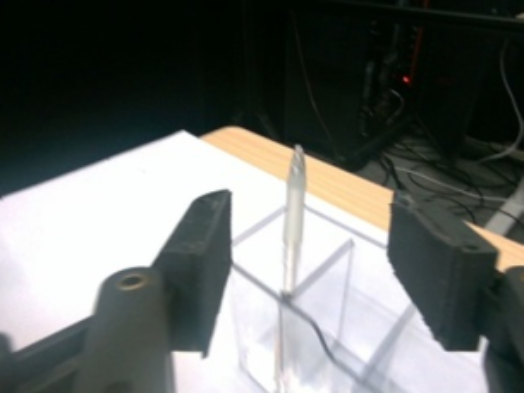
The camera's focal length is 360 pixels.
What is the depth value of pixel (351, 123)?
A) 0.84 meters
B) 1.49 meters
B

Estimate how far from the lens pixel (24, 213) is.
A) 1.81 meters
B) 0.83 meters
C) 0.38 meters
C

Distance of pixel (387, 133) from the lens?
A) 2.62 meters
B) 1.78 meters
B

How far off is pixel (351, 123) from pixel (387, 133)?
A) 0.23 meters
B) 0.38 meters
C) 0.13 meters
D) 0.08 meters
B

